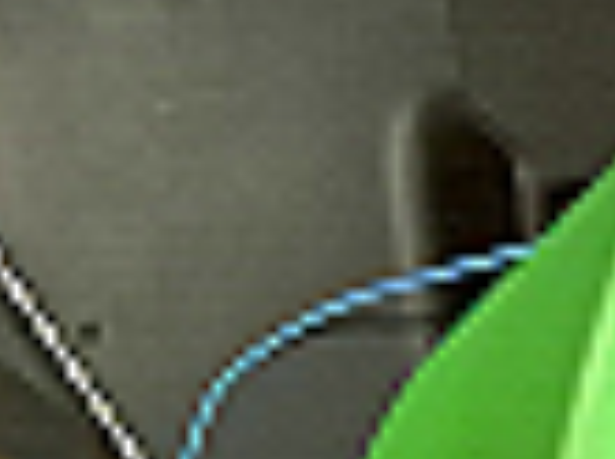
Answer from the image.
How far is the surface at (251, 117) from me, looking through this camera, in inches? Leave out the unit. 17.7
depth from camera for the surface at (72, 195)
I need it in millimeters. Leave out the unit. 416
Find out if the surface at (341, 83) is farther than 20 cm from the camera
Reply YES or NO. YES
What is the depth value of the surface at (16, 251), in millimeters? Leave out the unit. 401
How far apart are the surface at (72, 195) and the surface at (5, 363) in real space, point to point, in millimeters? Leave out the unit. 75
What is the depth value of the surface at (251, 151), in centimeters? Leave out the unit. 44.5
